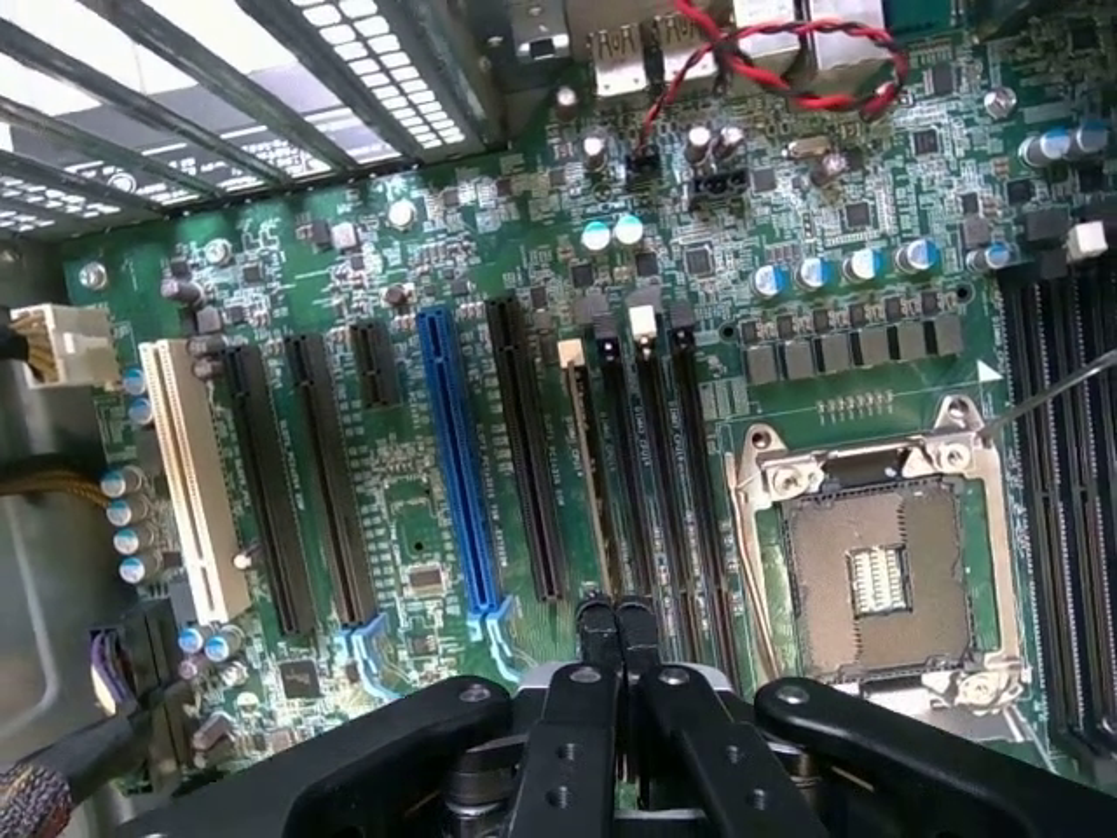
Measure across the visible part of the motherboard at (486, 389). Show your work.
Actual span ≈ 26.6 cm
Edge pixels: (119, 389), (1018, 389)
Apparent span = 1018 - 119 = 899 px
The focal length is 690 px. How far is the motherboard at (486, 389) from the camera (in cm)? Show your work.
Depth = focal length · actual span / apparent span = 690 · 26.6 / 899 = 20.4 cm
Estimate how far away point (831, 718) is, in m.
0.097
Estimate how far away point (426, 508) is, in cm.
21.2
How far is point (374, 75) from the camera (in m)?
0.140
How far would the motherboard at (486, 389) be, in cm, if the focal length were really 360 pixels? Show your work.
Depth = focal length · actual span / apparent span = 360 · 26.6 / 899 = 10.7 cm
